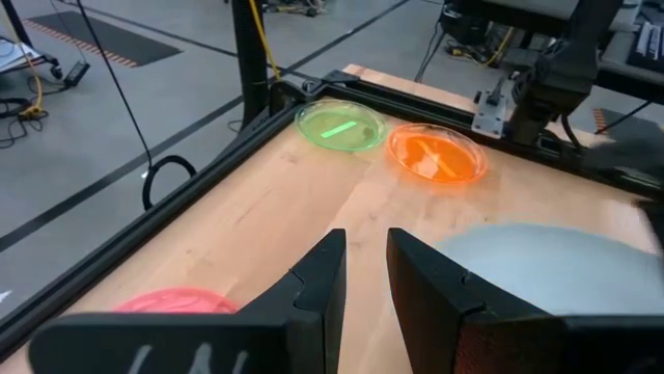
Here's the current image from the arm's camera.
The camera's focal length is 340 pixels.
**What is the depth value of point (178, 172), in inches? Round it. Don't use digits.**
Sixty-one inches.

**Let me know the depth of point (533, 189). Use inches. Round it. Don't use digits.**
Twenty inches.

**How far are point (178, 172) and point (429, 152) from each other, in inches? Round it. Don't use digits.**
Fifty-three inches.

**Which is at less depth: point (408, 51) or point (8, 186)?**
Point (8, 186).

